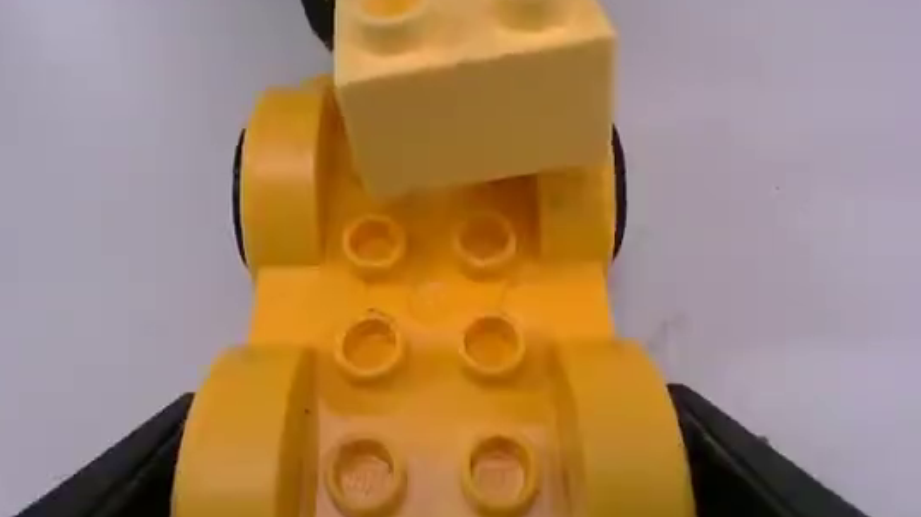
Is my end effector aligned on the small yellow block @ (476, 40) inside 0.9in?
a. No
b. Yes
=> a
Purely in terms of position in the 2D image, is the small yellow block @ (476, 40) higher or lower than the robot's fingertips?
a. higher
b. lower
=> a
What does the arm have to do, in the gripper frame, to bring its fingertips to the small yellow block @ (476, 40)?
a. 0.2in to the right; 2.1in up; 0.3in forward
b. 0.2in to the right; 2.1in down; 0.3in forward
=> a
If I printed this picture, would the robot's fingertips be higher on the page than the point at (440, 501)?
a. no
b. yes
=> b
